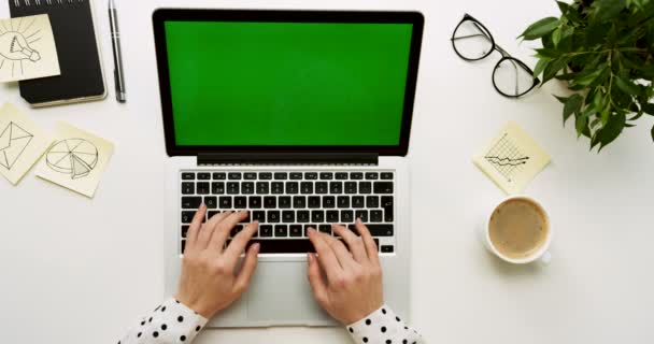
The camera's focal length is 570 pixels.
The longest measurement of the black eyeglasses is around 13.0 centimetres.
The white coffee cup is approximately 8.4 centimetres in width.
Side to side, the width of the laptop is about 30.5 centimetres.
The span of the laptop keyboard along its longest direction is 26.8 centimetres.
